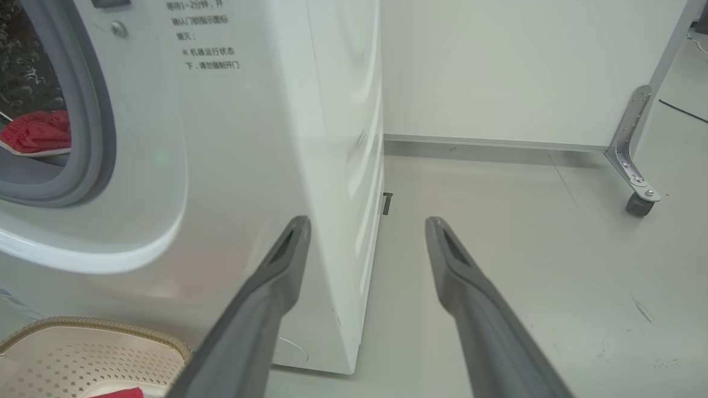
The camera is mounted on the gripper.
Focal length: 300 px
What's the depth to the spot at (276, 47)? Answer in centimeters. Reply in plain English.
From the viewpoint of this photo, the spot at (276, 47) is 14.7 cm away.

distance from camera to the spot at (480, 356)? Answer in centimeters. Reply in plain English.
The range from the camera to the spot at (480, 356) is 6.4 cm.

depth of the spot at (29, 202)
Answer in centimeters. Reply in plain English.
From where the picture was taken, the spot at (29, 202) is about 27.7 cm away.

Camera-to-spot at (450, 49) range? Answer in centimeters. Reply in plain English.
The depth of the spot at (450, 49) is 63.8 cm.

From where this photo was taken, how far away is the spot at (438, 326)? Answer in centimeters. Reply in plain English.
The camera is separated from the spot at (438, 326) by 45.6 cm.

